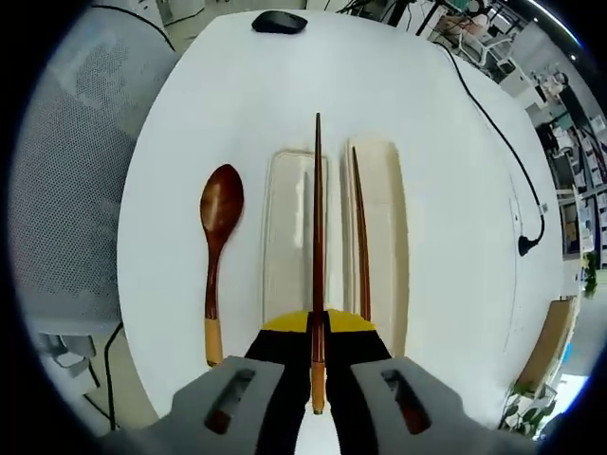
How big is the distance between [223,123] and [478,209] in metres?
0.338

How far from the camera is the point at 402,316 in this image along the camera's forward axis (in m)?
0.151

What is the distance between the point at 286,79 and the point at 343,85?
0.238 ft

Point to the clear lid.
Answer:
(289, 227)

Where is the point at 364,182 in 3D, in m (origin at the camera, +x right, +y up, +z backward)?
(0.046, 0.036, -0.174)

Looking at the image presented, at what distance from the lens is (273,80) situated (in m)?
0.202

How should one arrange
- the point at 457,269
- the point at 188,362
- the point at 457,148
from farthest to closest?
the point at 457,148 > the point at 457,269 > the point at 188,362

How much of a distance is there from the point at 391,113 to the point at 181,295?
0.308 m

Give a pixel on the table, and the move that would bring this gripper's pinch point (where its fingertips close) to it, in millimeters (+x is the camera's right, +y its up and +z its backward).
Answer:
[190,123], offset (-152, 168, -51)

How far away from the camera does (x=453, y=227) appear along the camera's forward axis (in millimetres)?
196

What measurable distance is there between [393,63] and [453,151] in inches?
7.11

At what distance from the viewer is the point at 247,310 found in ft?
0.509

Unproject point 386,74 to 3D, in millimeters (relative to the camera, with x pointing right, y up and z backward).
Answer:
(112, 226, -231)

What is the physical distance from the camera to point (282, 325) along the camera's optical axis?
8.8cm

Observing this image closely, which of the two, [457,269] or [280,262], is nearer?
[280,262]

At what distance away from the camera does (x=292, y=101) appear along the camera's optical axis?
0.198 metres

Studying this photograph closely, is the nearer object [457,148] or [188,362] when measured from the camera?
[188,362]

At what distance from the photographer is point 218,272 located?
157 mm

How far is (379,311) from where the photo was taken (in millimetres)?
156
